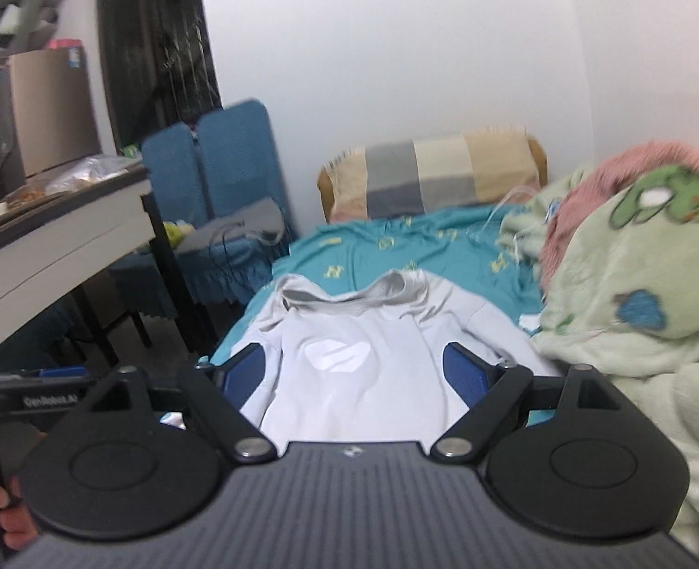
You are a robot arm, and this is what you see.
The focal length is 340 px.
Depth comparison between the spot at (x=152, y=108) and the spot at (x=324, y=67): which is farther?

That's the spot at (x=152, y=108).

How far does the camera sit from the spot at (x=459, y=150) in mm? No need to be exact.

Looks like 1020mm.

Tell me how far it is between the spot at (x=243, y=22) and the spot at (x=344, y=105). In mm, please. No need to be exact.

~630mm

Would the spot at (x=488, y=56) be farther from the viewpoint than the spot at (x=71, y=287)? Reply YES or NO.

YES

